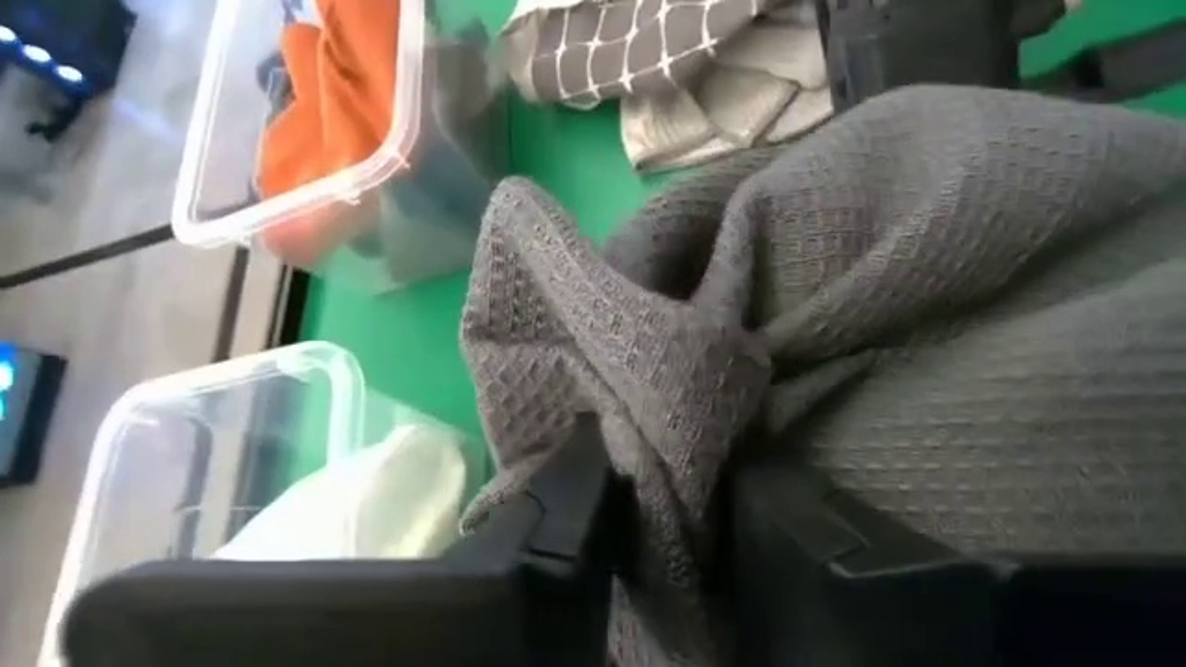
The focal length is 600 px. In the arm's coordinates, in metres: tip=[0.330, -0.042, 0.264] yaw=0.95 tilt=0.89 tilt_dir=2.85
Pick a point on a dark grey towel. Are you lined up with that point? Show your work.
Dark grey towel: at (638, 436)
Where the gripper would land, going straight down: (653, 444)
Error right in the picture ≈ 0.005 m (as if seen from straight overhead; perspective puts the point's pixel left of the landing spot)
Error up in the picture ≈ -0.007 m
Picture right, in the arm's axes = (cos(yaw), sin(yaw)) = (cos(0.95), sin(0.95)) = (0.582, 0.813)
Picture up, in the arm's axes = (-sin(yaw), cos(yaw)) = (-0.813, 0.582)
Move = error right × picture right + error up × picture up = 0.005 × (0.582, 0.813) + (-0.007) × (-0.813, 0.582) = (0.009, 0.000) m
Target = tip + move = (0.330, -0.042) + (0.009, 0.000) = (0.339, -0.042) m
Distance to move = √(0.009² + 0.000²) = 0.009 m
Lined up (within 0.02 m)? 0.009 < 0.02, so yes
